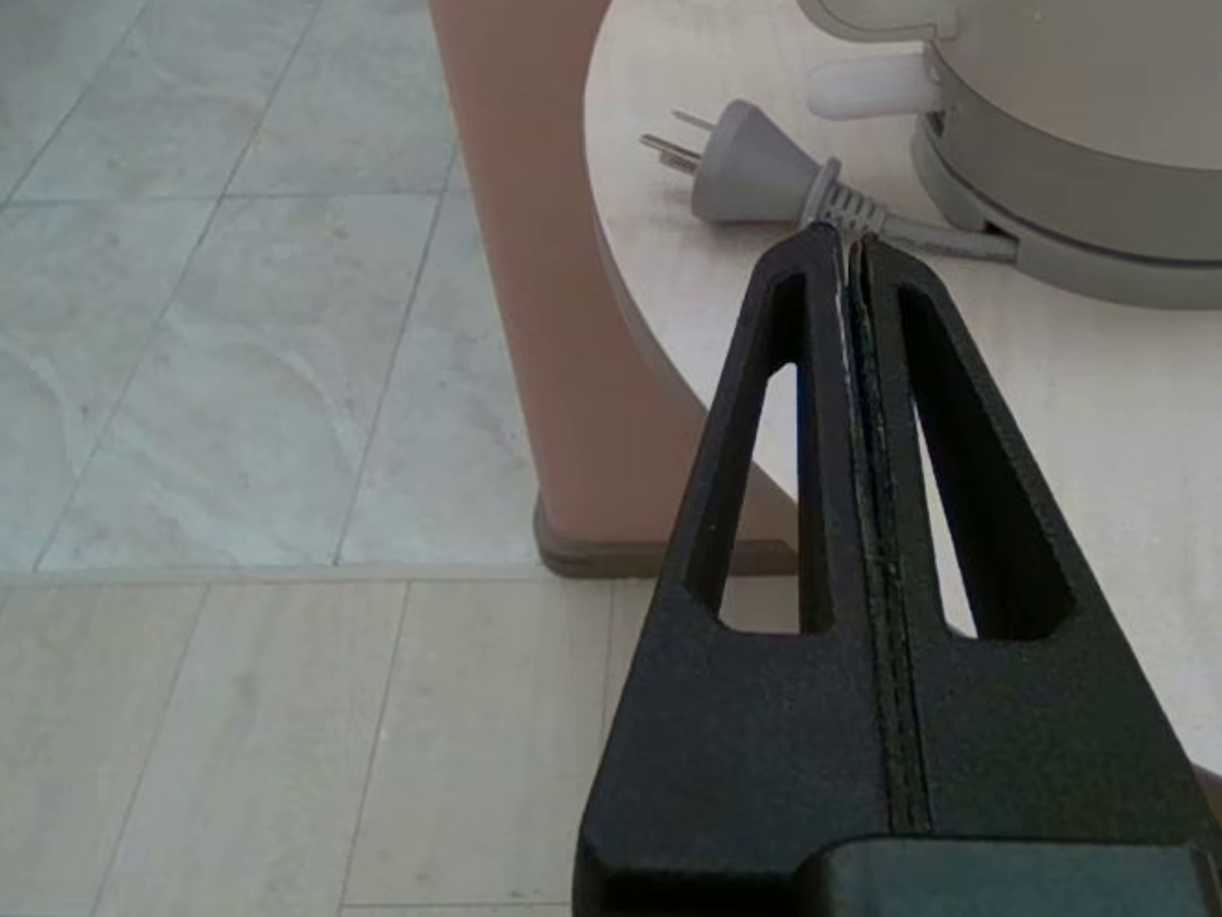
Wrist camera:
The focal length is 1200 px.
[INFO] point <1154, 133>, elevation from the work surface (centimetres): 5.5
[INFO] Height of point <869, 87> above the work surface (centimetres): 4.0
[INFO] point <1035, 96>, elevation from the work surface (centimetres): 5.7
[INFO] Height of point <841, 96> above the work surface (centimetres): 3.6
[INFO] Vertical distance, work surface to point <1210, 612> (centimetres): 0.0
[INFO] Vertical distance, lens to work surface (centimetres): 23.1
